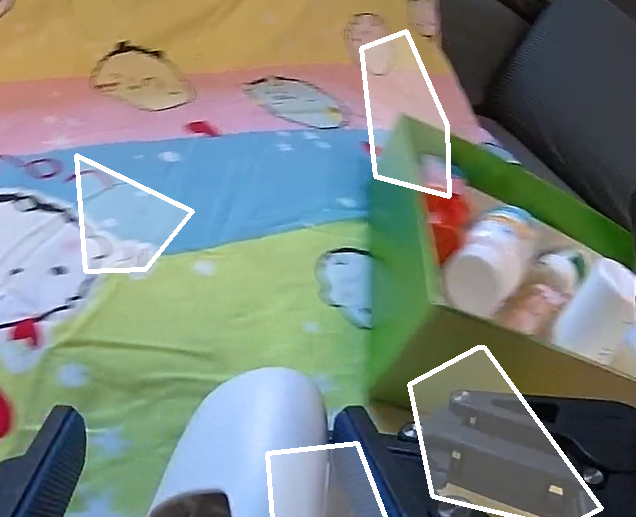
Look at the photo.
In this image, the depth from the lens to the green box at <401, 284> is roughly 23.7 cm.
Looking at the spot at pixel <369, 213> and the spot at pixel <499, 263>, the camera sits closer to the spot at pixel <499, 263>.
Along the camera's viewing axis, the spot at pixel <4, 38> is 31.4 cm out.
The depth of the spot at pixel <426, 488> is 8.5 cm.
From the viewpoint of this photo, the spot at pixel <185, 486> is 9.8 cm away.
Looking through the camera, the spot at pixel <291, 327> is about 24.9 cm away.
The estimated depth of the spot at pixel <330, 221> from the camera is 33.3 cm.
